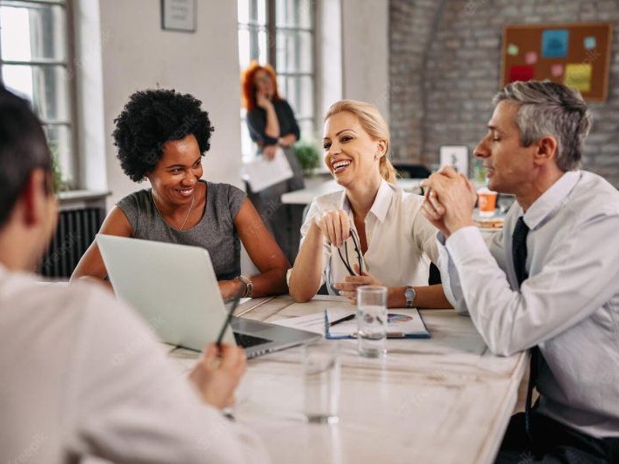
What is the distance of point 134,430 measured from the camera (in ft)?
2.40

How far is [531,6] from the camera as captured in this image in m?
7.58

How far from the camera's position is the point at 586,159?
7.53 metres

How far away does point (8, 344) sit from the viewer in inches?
28.1

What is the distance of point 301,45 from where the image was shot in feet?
21.8

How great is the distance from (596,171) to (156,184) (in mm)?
6169

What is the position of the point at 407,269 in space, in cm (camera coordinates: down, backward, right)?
(11, -231, 29)

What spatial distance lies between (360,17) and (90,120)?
323 centimetres

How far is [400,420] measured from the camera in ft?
3.93

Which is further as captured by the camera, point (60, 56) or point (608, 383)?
point (60, 56)

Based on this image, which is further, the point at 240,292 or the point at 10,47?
the point at 10,47

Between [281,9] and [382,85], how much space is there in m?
1.34

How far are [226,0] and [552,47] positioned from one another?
3.79 metres

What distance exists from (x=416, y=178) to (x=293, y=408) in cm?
449

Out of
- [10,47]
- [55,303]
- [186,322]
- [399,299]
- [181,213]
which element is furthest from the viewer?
[10,47]

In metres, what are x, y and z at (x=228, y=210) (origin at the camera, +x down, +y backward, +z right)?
(-0.07, -2.36, -0.25)

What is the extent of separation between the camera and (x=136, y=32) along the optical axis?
4540 millimetres

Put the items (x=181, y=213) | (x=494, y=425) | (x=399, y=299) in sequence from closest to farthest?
(x=494, y=425) < (x=399, y=299) < (x=181, y=213)

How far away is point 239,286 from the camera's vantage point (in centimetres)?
206

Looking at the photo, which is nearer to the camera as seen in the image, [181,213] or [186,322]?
[186,322]

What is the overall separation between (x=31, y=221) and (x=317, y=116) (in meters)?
6.11

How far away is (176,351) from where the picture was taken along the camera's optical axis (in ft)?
5.20

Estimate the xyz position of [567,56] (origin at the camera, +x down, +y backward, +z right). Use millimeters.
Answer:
(-1709, -7540, 2504)
